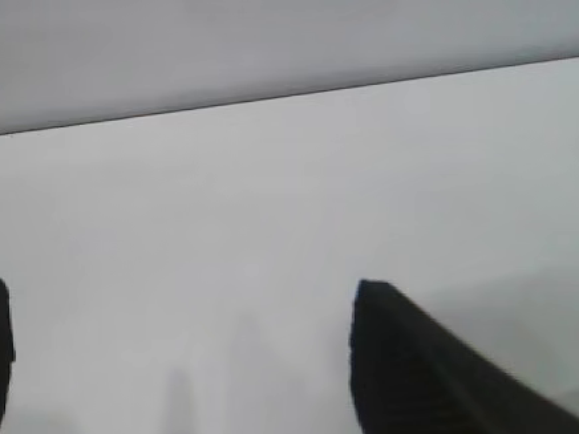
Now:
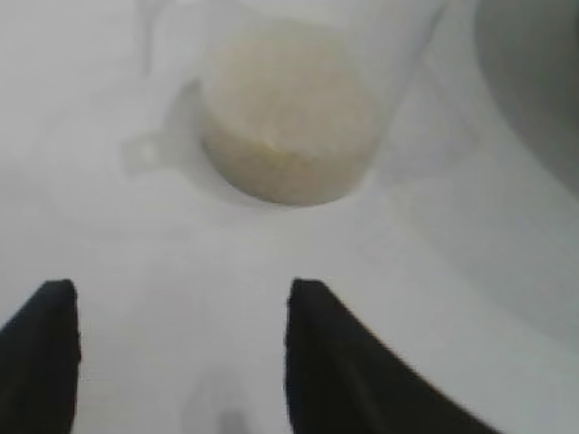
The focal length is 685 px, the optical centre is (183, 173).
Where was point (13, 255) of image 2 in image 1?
out of view
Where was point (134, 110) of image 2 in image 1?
out of view
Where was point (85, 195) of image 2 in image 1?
out of view
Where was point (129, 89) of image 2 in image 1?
out of view
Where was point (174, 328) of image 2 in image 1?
out of view
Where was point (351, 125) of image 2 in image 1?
out of view
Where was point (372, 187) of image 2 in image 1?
out of view
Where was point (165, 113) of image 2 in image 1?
out of view
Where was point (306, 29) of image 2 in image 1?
out of view
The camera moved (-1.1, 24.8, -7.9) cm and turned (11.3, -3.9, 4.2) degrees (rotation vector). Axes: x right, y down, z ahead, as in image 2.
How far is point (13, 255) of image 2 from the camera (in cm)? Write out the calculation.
Same point in image 1: out of view, so can't triangulate
Depth by eye: about 21.3 cm
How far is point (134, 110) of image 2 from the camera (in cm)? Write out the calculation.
Same point in image 1: out of view, so can't triangulate
Depth by eye: about 25.6 cm
